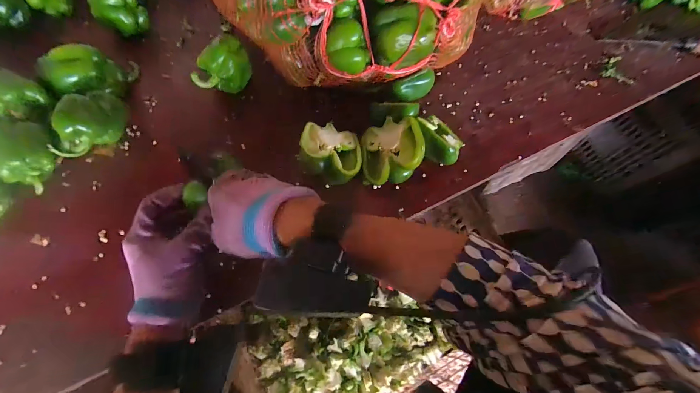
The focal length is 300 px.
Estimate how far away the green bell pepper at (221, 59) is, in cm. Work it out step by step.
Edge pixels: (190, 74), (252, 74)
Actual size: about 9.0 cm
Size in pixels = 252 - 190 = 62 px
Depth = focal length * actual size / size in pixels = 300 * 9.0 / 62 = 43.5 cm
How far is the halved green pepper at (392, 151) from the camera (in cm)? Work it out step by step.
Edge pixels: (391, 117), (391, 182)
Actual size: about 8.5 cm
Size in pixels = 182 - 117 = 65 px
Depth = focal length * actual size / size in pixels = 300 * 8.5 / 65 = 39.2 cm
